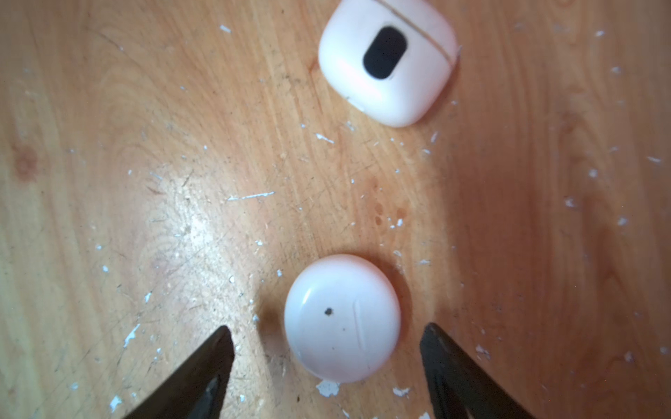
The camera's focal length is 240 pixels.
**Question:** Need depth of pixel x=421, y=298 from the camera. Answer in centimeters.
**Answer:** 11.5 cm, roughly.

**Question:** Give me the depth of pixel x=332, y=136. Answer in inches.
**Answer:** 4.5 in or so.

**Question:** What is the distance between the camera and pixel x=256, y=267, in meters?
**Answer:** About 0.113 m from the camera.

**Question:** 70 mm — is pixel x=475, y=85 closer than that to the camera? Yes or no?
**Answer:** no

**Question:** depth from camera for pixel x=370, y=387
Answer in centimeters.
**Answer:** Pixel x=370, y=387 sits about 11.5 cm away.

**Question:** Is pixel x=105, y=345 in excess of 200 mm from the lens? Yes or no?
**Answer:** no

